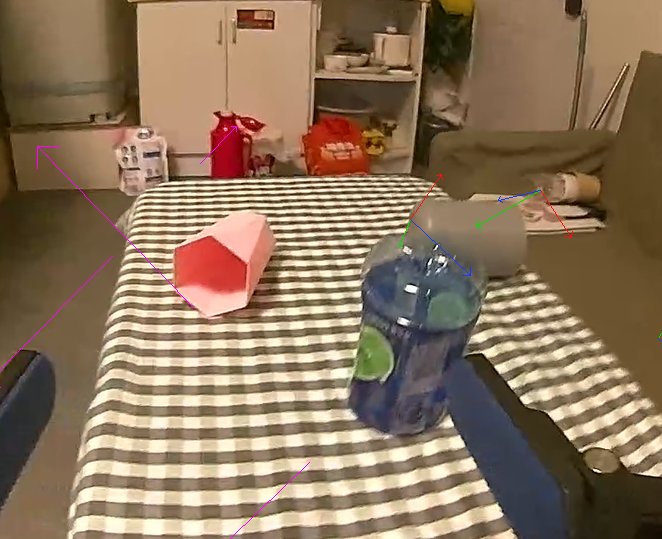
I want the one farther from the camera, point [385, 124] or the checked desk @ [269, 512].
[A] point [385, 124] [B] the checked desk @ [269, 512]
[A]

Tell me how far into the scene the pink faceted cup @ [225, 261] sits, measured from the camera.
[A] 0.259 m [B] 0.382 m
[B]

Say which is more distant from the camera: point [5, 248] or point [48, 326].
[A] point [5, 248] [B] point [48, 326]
[A]

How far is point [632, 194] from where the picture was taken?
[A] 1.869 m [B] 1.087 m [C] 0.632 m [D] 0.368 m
[B]

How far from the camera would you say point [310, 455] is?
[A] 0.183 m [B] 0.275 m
[B]

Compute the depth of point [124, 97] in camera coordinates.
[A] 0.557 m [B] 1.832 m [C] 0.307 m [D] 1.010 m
[B]

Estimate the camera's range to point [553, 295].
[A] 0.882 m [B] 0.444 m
[B]

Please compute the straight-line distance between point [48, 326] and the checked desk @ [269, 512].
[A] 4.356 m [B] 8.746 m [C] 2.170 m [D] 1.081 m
[D]

